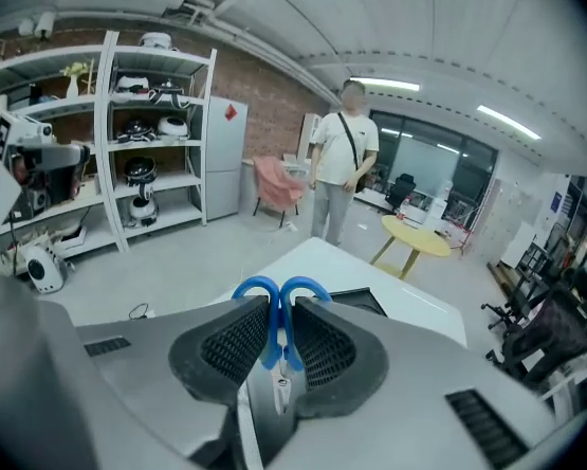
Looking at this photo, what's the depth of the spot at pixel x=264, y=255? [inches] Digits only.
69.3
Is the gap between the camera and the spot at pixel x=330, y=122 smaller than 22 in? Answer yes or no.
No
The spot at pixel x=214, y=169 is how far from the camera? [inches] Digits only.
68.4
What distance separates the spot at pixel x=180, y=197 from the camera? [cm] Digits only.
205.7
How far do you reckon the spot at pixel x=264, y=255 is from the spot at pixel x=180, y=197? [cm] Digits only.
163.0
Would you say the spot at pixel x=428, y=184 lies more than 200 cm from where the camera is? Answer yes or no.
Yes
